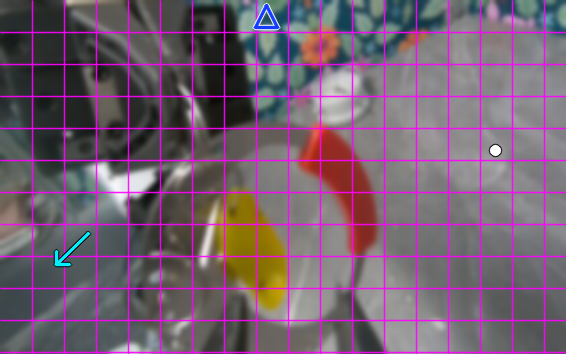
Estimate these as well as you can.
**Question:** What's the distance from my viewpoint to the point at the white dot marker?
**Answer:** ~47.2 cm

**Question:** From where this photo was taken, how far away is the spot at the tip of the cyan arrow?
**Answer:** ~64.2 cm

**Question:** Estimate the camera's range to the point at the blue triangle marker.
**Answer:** ~68.1 cm

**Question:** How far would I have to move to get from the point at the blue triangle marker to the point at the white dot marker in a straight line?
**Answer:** ~49.5 cm

